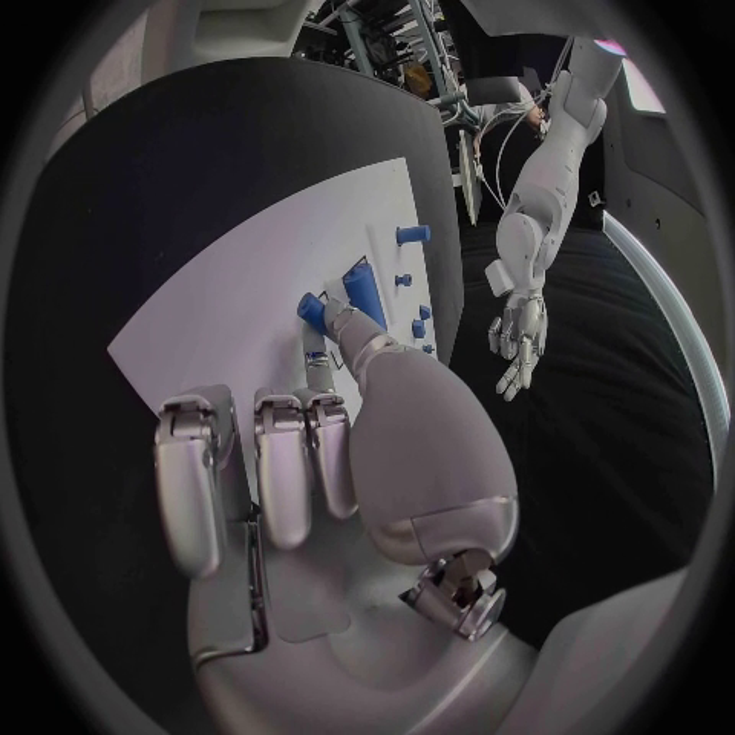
> Which is farther from the spot the photo was taken from, the surface at (455, 261) or the surface at (320, 244)?
the surface at (455, 261)
> Is the surface at (342, 250) less than 230mm away from where the picture was taken?
yes
> how far away is the block near (366, 290) from the camera in this shot
175mm
> Say whether the surface at (516, 285) is located less than 200mm from the camera that shot this.
no
